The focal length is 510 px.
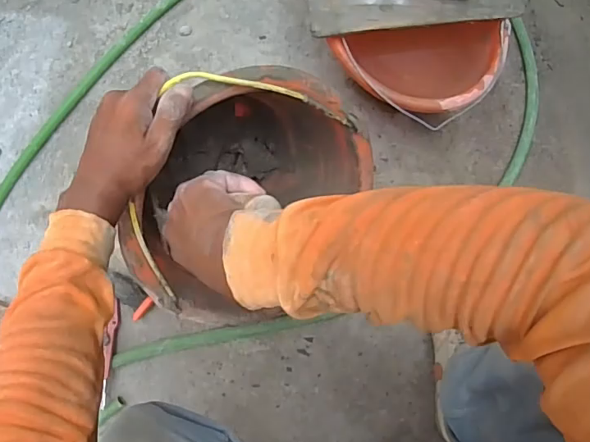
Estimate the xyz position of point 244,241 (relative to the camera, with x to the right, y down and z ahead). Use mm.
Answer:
(-34, 13, 336)

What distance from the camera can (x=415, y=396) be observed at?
2.357 feet

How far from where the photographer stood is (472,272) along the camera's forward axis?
242mm

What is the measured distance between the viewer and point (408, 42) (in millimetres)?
600

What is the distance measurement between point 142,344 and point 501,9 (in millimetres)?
696

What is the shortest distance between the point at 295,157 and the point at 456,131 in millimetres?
270

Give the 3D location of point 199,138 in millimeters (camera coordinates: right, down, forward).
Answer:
(-123, -109, 646)

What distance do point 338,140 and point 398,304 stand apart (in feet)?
1.109

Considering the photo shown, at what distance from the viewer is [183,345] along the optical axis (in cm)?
71.9

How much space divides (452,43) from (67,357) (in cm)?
56.7

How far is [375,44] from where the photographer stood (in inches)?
23.59

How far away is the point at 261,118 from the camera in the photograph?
0.668 meters

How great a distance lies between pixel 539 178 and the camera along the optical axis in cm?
73.7

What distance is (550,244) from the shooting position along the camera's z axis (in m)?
0.222

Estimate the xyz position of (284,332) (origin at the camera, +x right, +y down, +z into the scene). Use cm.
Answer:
(-1.4, 16.3, 72.7)

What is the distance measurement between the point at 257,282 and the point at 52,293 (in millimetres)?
154

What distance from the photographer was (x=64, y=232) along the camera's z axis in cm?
37.2

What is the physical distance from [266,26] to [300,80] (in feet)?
1.054
